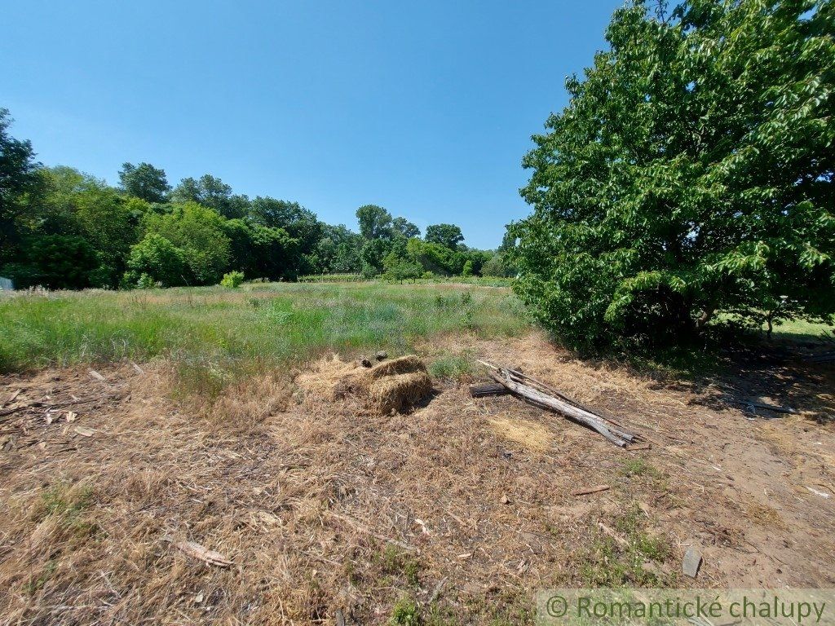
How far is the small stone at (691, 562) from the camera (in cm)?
238.3
